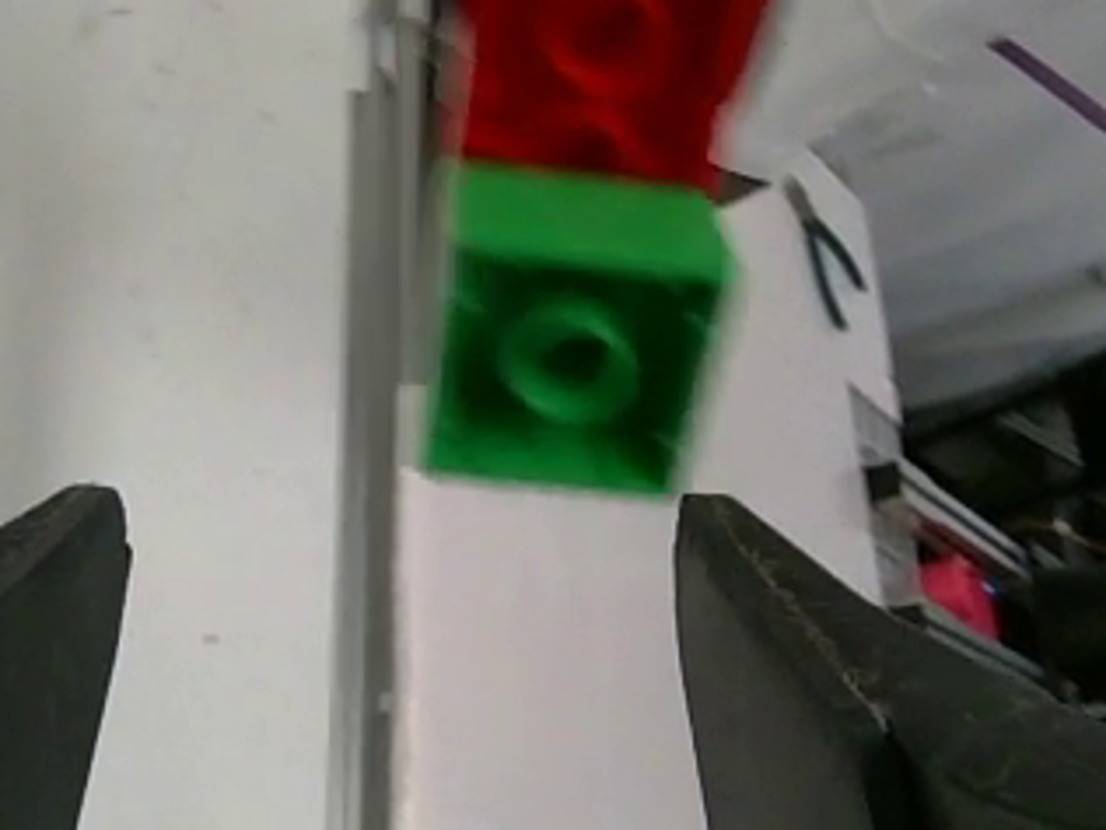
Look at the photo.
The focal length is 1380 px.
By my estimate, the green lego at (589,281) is 14.7 cm from the camera.
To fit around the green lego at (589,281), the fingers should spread 2.9 cm.
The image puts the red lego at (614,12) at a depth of 15.1 cm.
